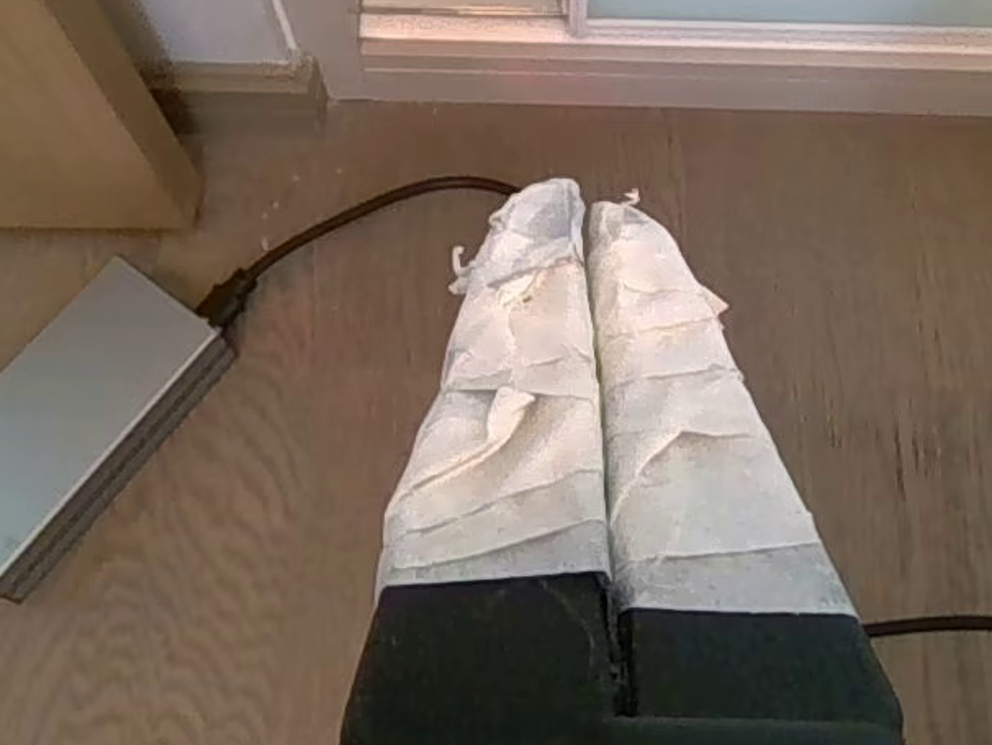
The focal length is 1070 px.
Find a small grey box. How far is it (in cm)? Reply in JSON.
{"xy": [23, 470], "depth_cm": 67.6}
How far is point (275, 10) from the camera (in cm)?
73.5
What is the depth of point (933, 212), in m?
0.792
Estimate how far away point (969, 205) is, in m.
0.793
